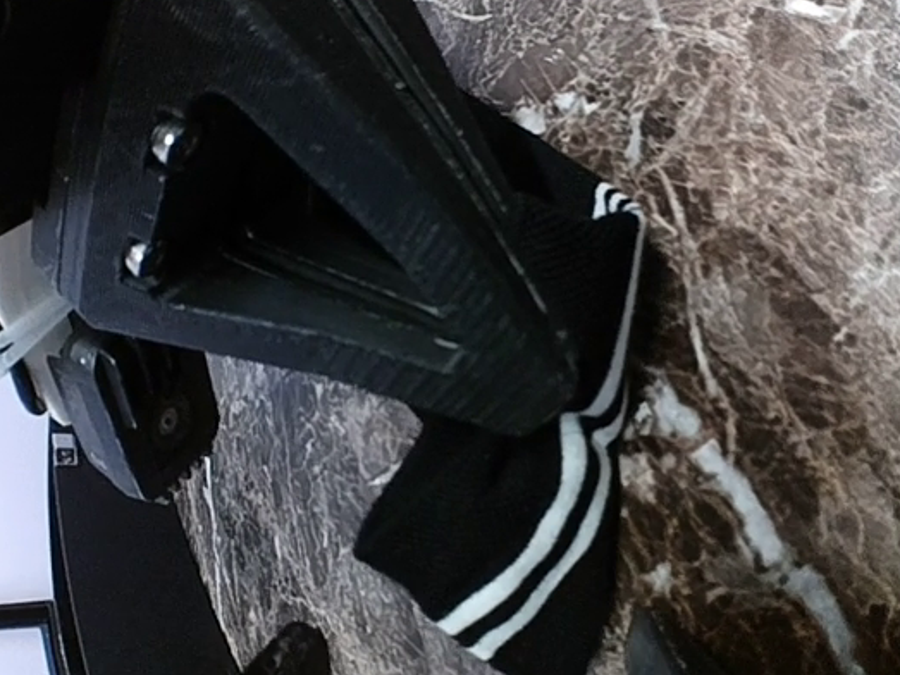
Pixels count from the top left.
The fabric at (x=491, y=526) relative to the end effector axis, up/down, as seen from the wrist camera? 2.3 centimeters up
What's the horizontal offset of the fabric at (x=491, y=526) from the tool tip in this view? 0.2 centimeters right
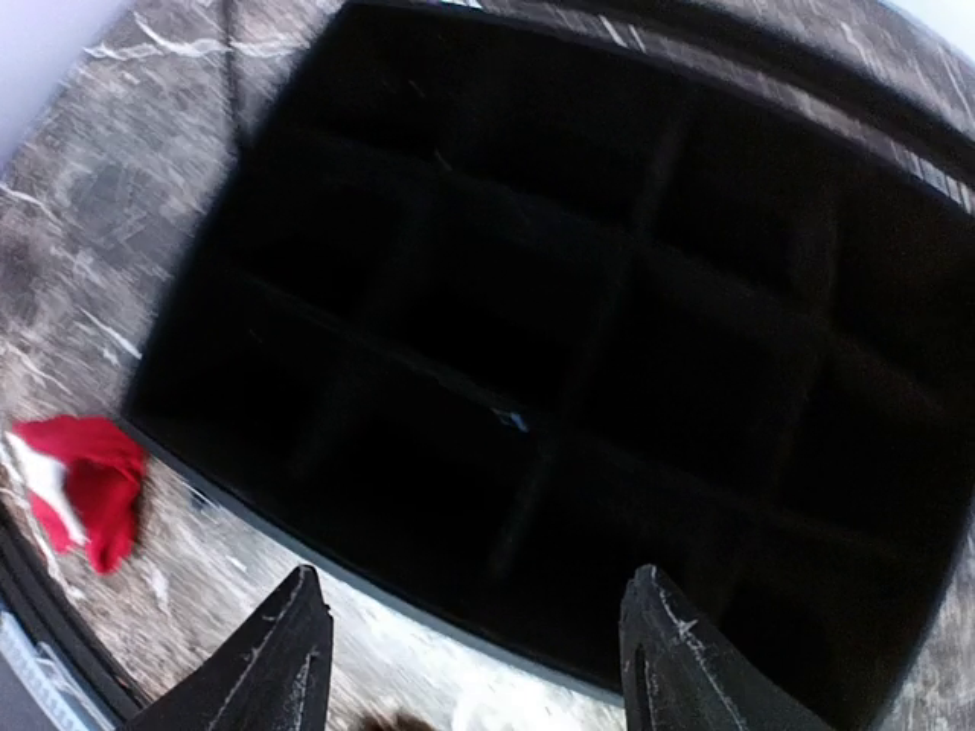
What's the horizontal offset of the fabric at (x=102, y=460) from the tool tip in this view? 20.5 centimeters left
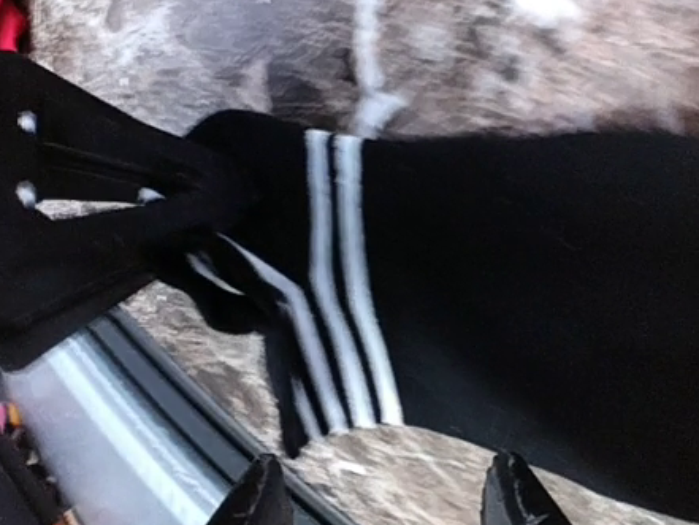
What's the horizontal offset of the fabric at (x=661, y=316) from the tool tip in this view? 5.0 centimeters right
